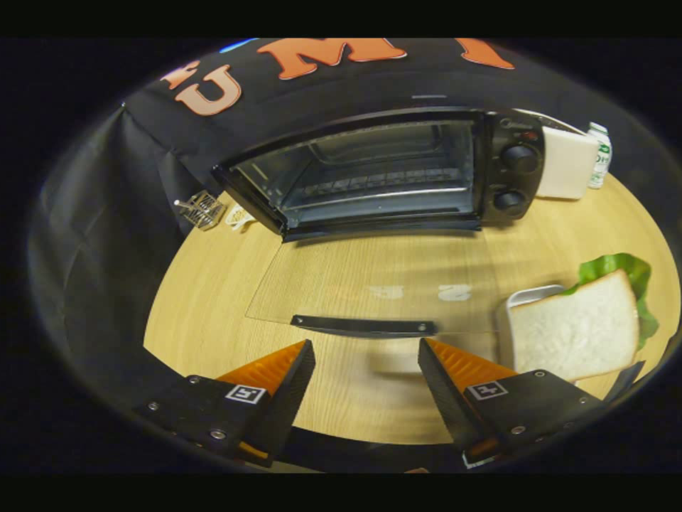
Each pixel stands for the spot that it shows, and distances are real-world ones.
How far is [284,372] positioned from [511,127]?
0.26m

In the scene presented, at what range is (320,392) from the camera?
22.5 centimetres

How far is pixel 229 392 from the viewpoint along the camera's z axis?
0.07 metres

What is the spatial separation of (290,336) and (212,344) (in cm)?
17.2

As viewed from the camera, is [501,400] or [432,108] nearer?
[501,400]

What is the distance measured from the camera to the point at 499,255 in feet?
0.78

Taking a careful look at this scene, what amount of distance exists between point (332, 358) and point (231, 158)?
306mm

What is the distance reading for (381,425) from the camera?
0.18m

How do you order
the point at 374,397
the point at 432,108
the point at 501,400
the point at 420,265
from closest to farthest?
the point at 501,400 → the point at 432,108 → the point at 374,397 → the point at 420,265

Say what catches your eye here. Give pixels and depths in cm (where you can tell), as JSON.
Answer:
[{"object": "small wire rack", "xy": [202, 209]}, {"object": "white box", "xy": [565, 163]}, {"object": "black toaster oven", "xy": [402, 168]}, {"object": "small carton", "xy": [599, 154]}, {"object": "small metal tray", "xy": [529, 295], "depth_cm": 17.6}, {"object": "dark door handle", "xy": [364, 326], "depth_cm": 25.2}]

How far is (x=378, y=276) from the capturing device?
0.29 meters

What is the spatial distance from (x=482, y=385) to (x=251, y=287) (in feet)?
1.21

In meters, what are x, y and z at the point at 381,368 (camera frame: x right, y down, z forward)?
(0.040, 0.136, 0.216)

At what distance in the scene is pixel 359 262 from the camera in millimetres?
315

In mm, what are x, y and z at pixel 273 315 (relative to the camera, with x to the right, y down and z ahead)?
(-99, 96, 314)

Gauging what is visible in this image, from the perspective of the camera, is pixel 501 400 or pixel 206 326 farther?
pixel 206 326

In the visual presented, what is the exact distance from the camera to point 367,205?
0.34m

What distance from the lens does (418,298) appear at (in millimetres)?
250
